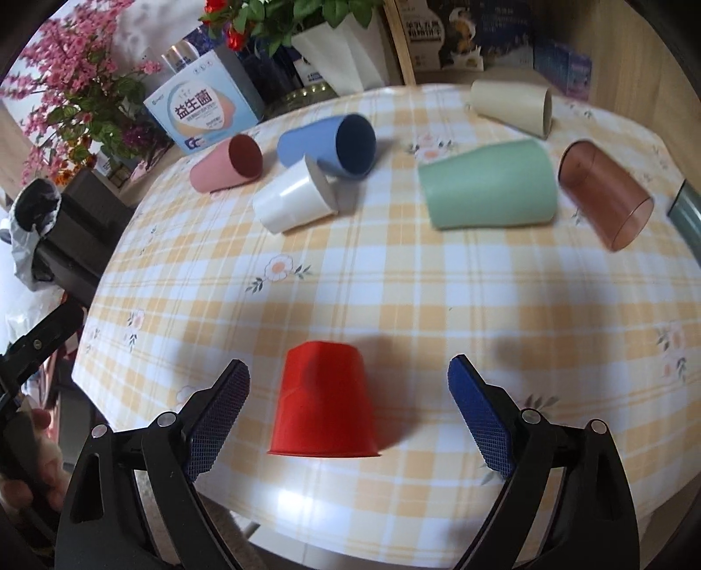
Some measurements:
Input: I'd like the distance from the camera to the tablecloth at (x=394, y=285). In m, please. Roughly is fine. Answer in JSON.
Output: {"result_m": 0.21}
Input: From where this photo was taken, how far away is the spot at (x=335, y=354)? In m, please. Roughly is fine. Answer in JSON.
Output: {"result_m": 0.15}
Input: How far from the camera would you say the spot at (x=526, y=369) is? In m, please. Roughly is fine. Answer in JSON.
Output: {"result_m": 0.15}
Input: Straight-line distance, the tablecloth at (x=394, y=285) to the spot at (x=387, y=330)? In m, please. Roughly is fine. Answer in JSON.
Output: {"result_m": 0.04}
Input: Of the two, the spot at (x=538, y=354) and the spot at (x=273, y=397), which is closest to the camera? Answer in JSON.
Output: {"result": "spot at (x=538, y=354)"}
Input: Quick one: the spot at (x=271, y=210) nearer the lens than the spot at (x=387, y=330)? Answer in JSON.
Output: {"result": false}
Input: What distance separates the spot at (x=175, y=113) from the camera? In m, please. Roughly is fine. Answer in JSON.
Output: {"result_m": 0.48}
